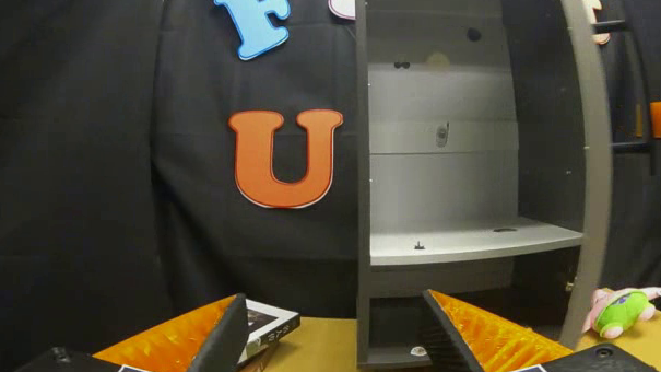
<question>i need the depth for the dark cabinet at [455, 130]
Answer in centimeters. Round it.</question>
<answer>Its depth is about 66cm.</answer>
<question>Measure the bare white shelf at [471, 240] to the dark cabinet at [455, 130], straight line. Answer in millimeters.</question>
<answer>Best guess: 282mm.</answer>
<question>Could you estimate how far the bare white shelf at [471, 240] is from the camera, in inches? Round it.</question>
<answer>It's about 19in away.</answer>
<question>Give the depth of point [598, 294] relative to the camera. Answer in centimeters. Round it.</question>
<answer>Close to 65cm.</answer>
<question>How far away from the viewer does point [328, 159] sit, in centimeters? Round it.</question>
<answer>It's about 87cm away.</answer>
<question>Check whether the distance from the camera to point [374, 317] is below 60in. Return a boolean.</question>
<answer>True</answer>
